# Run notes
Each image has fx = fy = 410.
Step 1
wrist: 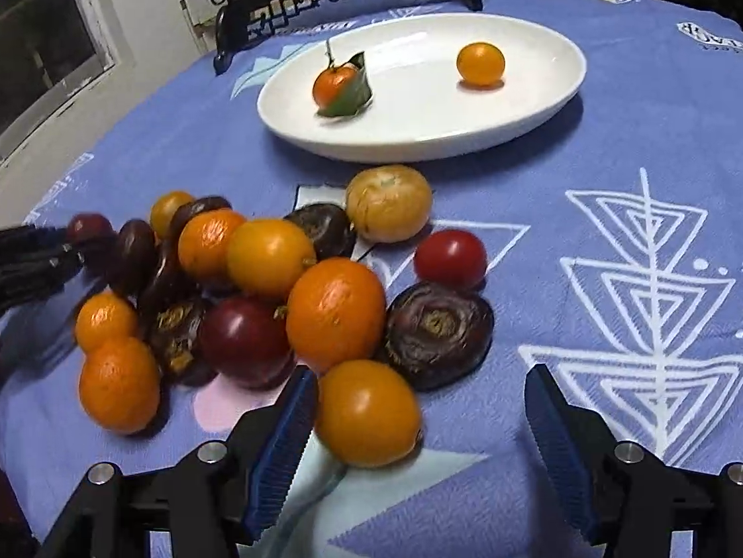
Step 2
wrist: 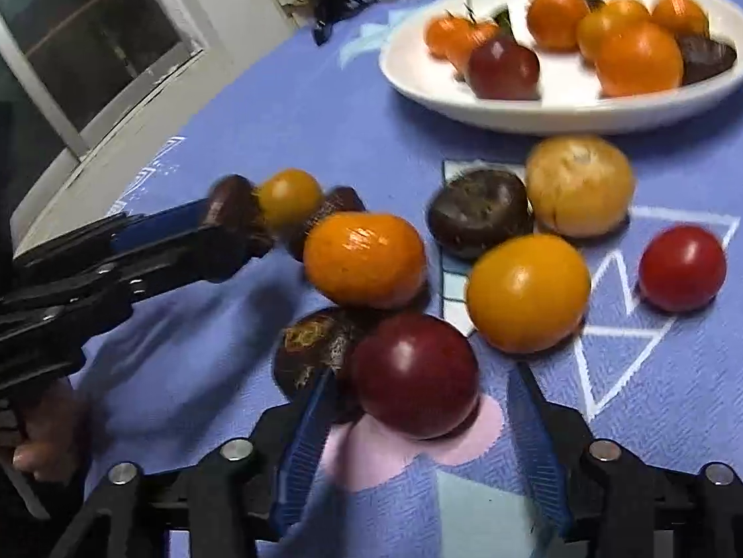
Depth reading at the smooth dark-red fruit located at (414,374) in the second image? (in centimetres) Somewhere near 11.1cm.
